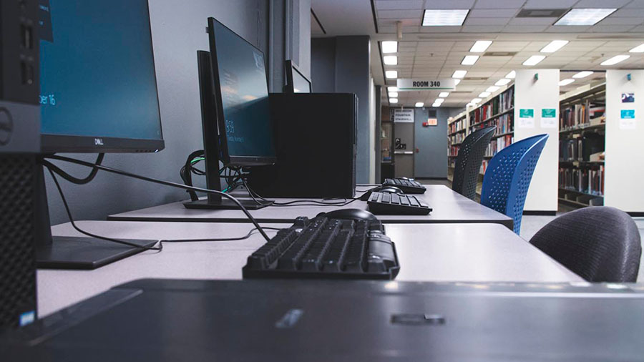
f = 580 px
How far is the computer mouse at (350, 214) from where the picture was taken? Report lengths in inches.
Around 39.8 inches.
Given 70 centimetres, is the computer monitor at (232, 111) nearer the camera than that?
no
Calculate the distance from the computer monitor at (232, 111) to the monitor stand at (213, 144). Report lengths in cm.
Close to 8.3 centimetres.
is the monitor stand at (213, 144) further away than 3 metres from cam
no
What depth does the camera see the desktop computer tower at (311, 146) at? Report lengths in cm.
Around 161.5 centimetres.
